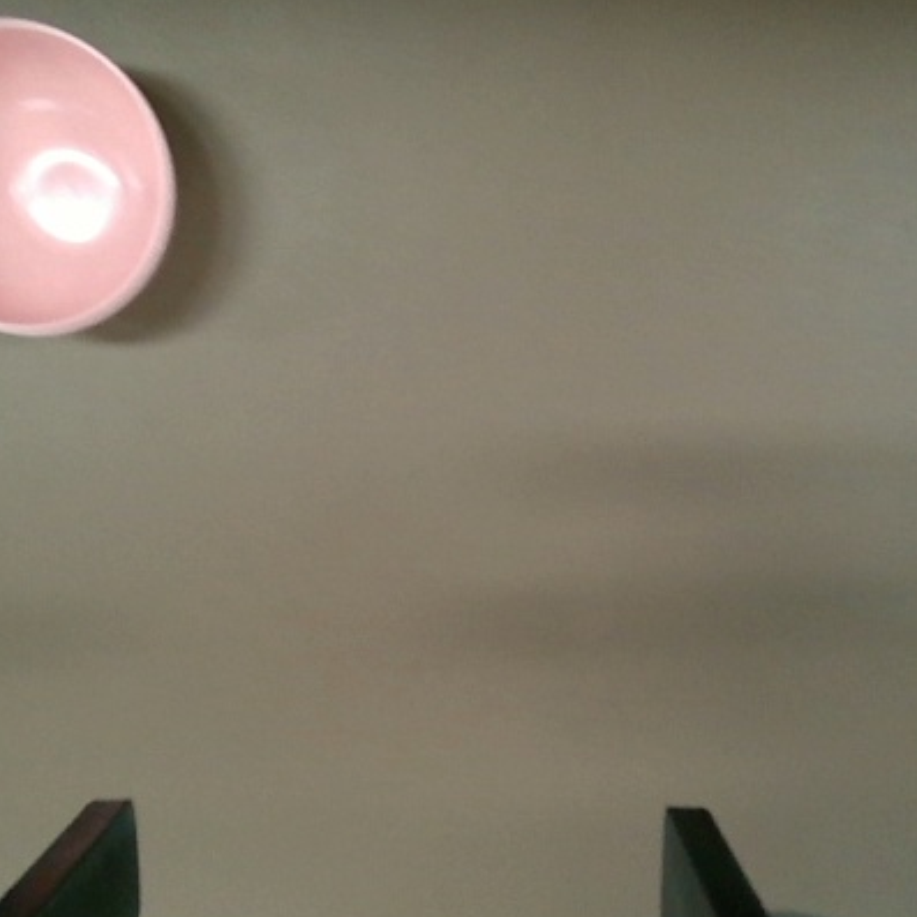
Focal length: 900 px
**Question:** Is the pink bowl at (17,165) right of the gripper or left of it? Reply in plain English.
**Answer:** The pink bowl at (17,165) lies to the gripper's left.

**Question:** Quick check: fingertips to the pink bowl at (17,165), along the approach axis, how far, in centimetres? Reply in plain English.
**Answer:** The approach-axis offset between the TCP and the pink bowl at (17,165) is 29.9 cm.

